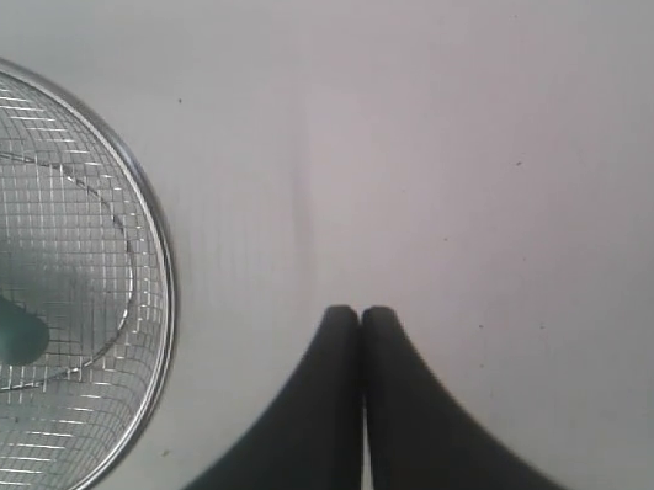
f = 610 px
How far away does the spot at pixel x=498, y=22 sit from the point where this was shot? [centimetres] No need to be exact. Tell me briefly. Answer: It's about 26 centimetres away.
Checking: how far is the spot at pixel x=228, y=198 from my camera right now? [centimetres] No need to be exact. Tell me briefly. Answer: The depth is 29 centimetres.
Next, the distance between the spot at pixel x=596, y=150 and the spot at pixel x=248, y=193. [centimetres] No need to be exact. Tell me briefly. Answer: Approximately 16 centimetres.
What distance is the spot at pixel x=609, y=10 from the camera at? [centimetres] No need to be exact. Tell me briefly. Answer: Roughly 26 centimetres from the viewpoint.
Please give distance of the spot at pixel x=37, y=405 from the spot at pixel x=609, y=10. [centimetres] No need to be exact. Tell me briefly. Answer: I get 33 centimetres.
what is distance of the spot at pixel x=37, y=405 to the camera
[centimetres] No need to be exact. Tell me briefly. Answer: I'd say 32 centimetres.
Does the gap between the lens and the spot at pixel x=248, y=193 exceed 43 centimetres? Return a boolean. Answer: False
The spot at pixel x=63, y=126 — depth? [centimetres] No need to be exact. Tell me briefly. Answer: The camera is 29 centimetres from the spot at pixel x=63, y=126.
